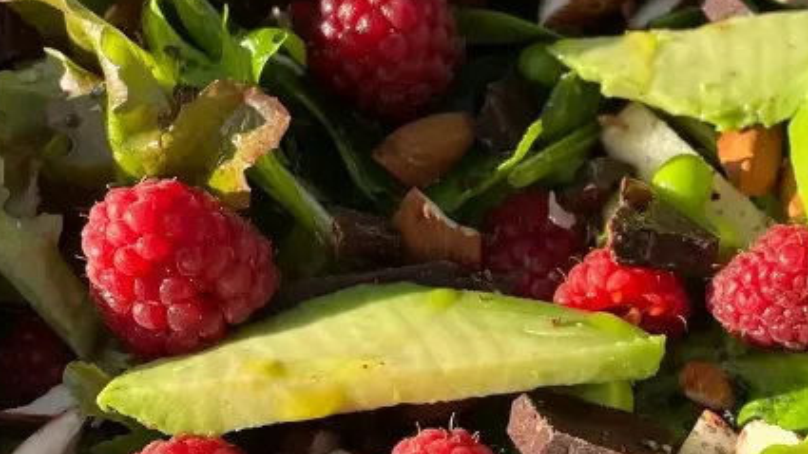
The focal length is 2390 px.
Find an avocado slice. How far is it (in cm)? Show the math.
Position in the image: (381, 359)
Edges: (99, 394), (658, 337)
Span in the image = √((658 − 99)² + (394 − 337)²) = 562 px
True span ≈ 6.9 cm
Distance from the camera = focal length × true span / span in the image = 2390 × 6.9 / 562 = 29.3 cm
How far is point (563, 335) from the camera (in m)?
0.297
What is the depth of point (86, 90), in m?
0.315
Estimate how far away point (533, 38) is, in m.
0.342
